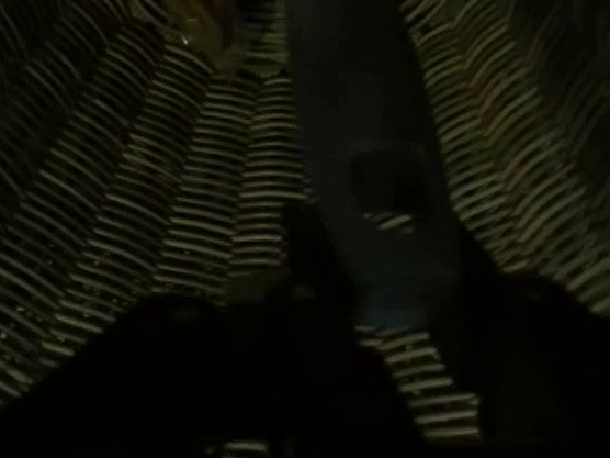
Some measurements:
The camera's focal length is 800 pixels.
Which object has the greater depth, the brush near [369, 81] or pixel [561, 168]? Pixel [561, 168] is the more distant one.
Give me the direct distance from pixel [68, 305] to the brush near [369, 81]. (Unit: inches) Estimated: 6 in.
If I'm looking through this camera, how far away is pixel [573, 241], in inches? Around 10 in.
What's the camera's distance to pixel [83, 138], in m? Estimated at 0.32 m.
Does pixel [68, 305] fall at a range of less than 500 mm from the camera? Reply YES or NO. YES
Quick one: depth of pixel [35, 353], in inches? 11 in, roughly.
